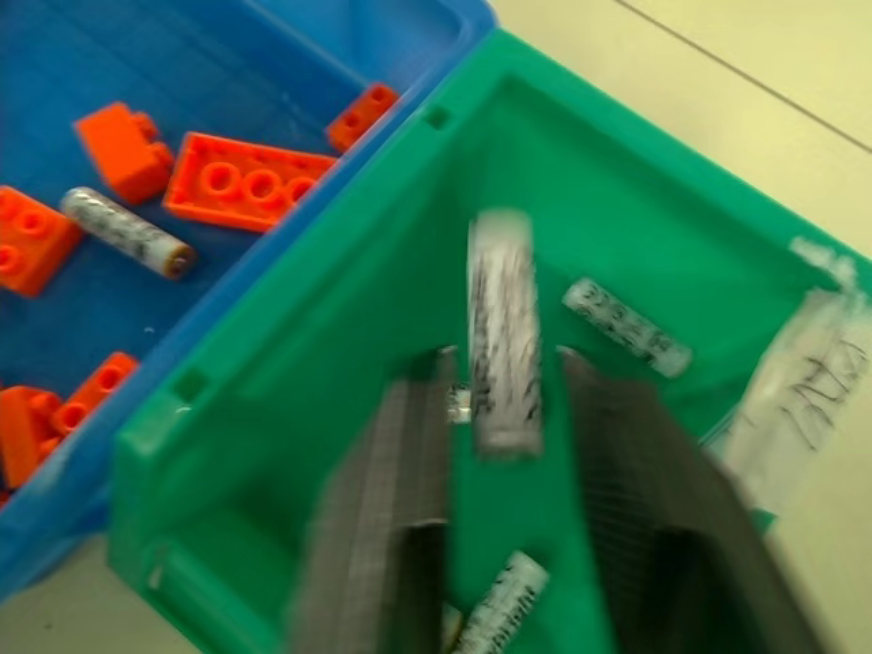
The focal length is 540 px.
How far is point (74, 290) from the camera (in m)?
0.181
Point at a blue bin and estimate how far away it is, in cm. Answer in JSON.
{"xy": [259, 71], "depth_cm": 21.3}
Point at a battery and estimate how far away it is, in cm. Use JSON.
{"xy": [104, 218], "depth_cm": 17.9}
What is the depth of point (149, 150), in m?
0.188
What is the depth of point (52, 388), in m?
0.173
